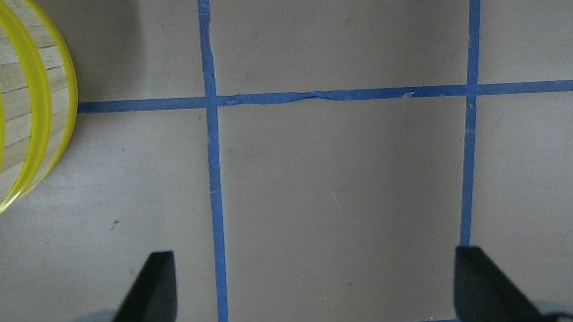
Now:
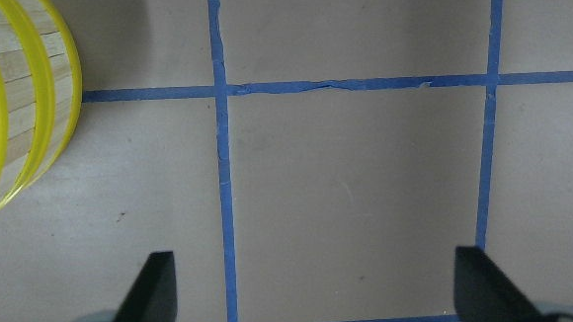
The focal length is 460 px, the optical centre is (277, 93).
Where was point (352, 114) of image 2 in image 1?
[338, 123]
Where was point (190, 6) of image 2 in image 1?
[181, 21]
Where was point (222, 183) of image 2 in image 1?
[213, 191]
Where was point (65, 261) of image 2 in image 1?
[60, 269]
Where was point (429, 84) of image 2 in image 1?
[411, 94]
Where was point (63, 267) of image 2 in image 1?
[58, 275]
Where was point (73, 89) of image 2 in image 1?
[69, 100]
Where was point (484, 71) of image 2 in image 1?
[464, 82]
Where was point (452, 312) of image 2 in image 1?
[439, 318]
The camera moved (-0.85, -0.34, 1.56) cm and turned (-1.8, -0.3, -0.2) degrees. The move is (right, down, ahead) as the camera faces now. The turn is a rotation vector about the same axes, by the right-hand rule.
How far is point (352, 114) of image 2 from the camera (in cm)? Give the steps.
Same point in image 1: (338, 123)
Lens distortion: small
With the camera's turn undone = (338, 123) rotated by (1.8, 0.3, 0.2) degrees = (340, 109)
Parallax in x = 340 - 352 = -12 px
Pixels from centre = 340 - 277 = 63 px
Depth = (focal length · move right - pixels from centre · move ahead) / parallax = (460 · (-0.85) - 63 · 1.56) / (-12) = (-391 - 98.28) / (-12) = -489.28 / (-12) = 40.8 cm
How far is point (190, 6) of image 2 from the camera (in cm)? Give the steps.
Same point in image 1: (181, 21)
Lens distortion: small
With the camera's turn undone = (181, 21) rotated by (1.8, 0.3, 0.2) degrees = (183, 6)
Parallax in x = 183 - 190 = -7 px, too small to triangulate
Depth ≈ 37.8 cm
